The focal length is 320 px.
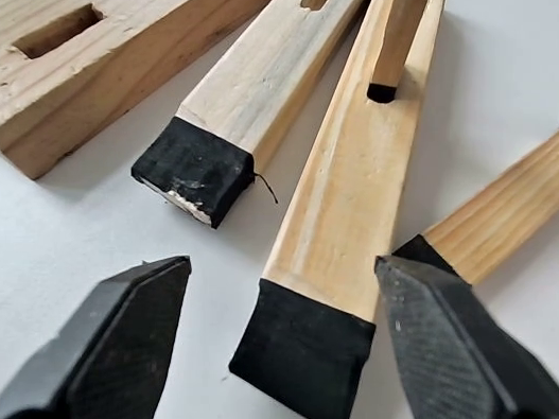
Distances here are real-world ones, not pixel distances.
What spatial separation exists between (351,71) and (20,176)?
14.1 centimetres

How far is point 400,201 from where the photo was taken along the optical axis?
0.378 feet

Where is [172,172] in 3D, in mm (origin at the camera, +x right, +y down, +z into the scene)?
(-37, -13, 117)

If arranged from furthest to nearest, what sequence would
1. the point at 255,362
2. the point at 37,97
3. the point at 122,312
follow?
the point at 37,97 → the point at 255,362 → the point at 122,312

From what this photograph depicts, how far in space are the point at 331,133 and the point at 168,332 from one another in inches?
3.61

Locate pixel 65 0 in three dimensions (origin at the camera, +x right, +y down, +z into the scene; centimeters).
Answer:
(-8.9, -8.7, 14.7)

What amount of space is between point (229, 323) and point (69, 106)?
0.100 meters

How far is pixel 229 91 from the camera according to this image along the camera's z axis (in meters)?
0.135

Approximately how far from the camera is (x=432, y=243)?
0.117 metres

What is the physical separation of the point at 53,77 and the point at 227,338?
110 mm

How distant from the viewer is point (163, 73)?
160 millimetres

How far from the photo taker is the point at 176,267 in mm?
86

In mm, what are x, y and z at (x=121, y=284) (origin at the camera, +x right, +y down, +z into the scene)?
(-34, 16, 70)

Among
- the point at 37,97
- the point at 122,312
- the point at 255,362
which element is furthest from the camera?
the point at 37,97

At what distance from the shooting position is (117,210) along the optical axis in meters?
0.126

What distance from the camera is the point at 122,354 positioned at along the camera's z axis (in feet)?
0.200

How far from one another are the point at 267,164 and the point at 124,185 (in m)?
0.057

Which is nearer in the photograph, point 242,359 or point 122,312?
point 122,312

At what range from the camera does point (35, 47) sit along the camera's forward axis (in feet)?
0.451

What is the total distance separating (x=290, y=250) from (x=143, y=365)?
0.177 feet

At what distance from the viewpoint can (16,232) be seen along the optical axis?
0.121m

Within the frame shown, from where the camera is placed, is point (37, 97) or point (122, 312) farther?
point (37, 97)

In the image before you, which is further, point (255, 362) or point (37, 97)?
point (37, 97)
